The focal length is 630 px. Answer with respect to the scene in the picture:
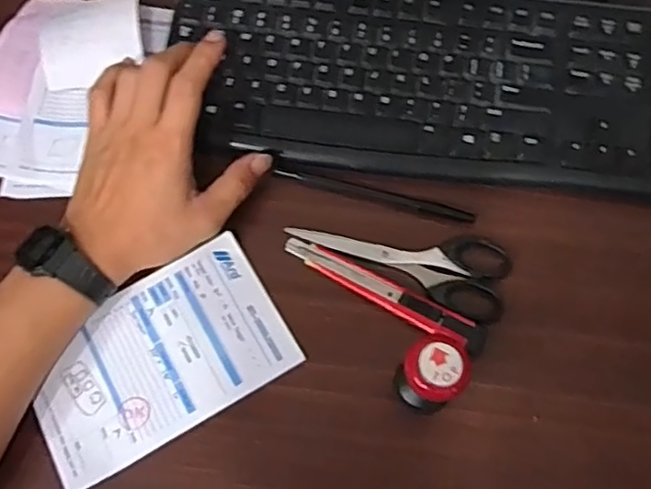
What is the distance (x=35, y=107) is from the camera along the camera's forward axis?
0.47 m

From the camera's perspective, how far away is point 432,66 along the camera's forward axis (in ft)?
1.51

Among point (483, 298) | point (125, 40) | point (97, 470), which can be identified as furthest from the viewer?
point (125, 40)

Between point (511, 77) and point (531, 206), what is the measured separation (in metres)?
0.10

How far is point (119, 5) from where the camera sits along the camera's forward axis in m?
0.47

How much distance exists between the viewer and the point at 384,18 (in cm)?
47.3

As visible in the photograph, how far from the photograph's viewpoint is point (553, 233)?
0.44m

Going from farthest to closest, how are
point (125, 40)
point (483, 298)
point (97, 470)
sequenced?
point (125, 40) > point (483, 298) > point (97, 470)

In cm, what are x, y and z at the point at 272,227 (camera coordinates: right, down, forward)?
(-3.7, -1.2, 44.1)

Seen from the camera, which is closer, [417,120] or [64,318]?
[64,318]

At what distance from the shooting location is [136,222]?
39.9 cm

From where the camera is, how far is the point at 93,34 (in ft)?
1.53

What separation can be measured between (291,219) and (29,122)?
0.21 m

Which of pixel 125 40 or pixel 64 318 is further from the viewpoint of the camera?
pixel 125 40

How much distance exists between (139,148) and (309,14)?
0.565ft

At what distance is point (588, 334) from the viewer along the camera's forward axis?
416 millimetres

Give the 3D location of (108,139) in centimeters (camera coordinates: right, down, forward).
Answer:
(-14.1, -6.9, 40.9)

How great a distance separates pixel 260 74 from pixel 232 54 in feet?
0.09

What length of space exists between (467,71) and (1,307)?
350 millimetres

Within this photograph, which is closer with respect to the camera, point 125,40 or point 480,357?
point 480,357

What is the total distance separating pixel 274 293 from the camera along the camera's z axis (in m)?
0.43

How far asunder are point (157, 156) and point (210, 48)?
0.255ft

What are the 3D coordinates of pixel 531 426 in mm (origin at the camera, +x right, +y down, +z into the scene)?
(129, 114, 391)
